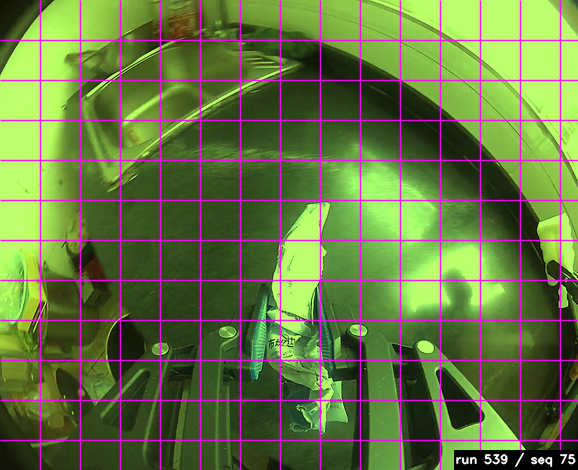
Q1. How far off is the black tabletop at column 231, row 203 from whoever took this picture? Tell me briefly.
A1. Around 0.222 m.

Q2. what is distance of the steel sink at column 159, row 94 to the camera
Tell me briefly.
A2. Close to 0.496 m.

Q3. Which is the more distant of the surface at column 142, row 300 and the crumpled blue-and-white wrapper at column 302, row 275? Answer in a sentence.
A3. The farther one is the surface at column 142, row 300.

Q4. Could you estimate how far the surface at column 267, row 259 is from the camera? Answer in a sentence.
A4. It's about 0.204 m away.

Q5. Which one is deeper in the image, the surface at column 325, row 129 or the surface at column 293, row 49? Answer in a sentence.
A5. The surface at column 293, row 49 lies farther out.

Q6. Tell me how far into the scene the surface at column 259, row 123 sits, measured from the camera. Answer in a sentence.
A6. The depth is 0.265 m.

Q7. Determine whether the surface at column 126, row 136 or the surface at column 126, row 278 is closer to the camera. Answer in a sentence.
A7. The surface at column 126, row 278 sits closer.

